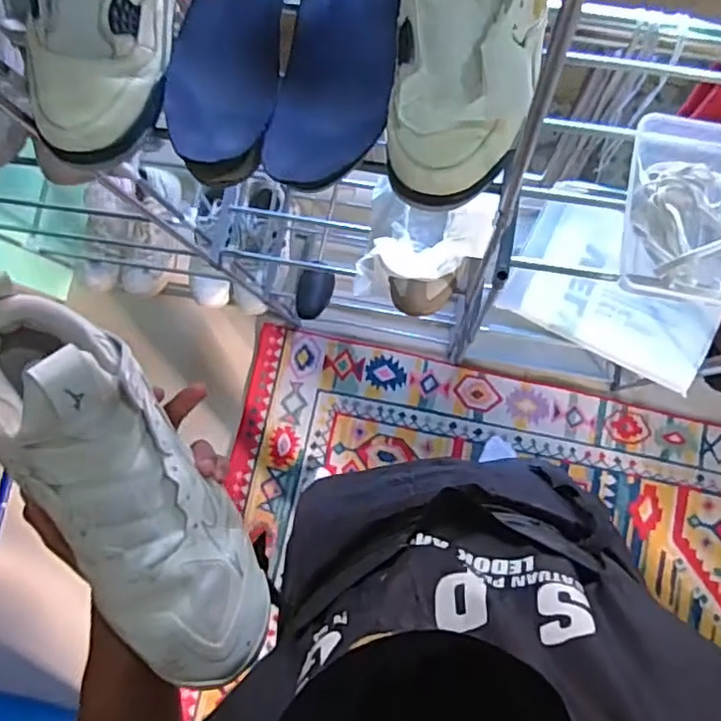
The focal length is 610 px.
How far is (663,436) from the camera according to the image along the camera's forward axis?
1.455 metres

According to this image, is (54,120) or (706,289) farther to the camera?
(706,289)

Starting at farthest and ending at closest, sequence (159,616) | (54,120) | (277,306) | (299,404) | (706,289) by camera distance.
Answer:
(299,404) > (277,306) > (706,289) > (54,120) > (159,616)

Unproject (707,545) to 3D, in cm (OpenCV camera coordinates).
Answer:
(84.7, 44.6, 142.5)

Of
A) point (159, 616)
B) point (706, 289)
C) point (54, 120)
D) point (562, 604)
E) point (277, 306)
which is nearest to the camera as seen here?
point (562, 604)

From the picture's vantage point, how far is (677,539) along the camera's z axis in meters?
1.434

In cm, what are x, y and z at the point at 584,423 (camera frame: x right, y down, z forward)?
(56.6, 15.6, 148.3)

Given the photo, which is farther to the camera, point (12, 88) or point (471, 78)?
point (12, 88)

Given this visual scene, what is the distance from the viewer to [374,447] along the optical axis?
5.088 ft

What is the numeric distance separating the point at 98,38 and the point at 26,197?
0.916m

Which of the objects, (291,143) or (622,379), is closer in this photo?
(291,143)

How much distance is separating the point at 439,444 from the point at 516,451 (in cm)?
19.1

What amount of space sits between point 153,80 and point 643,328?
2.783ft

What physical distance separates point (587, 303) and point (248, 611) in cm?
79.3

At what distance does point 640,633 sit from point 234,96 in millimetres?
481

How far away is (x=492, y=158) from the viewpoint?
17.38 inches

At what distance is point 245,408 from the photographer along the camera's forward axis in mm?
1611

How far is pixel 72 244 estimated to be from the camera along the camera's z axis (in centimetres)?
139.8

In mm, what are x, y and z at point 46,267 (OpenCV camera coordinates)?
(-815, -251, 1670)

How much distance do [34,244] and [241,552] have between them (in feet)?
3.692

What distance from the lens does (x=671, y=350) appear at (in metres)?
0.996

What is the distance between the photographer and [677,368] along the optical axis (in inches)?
39.24

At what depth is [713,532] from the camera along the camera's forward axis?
1423 mm
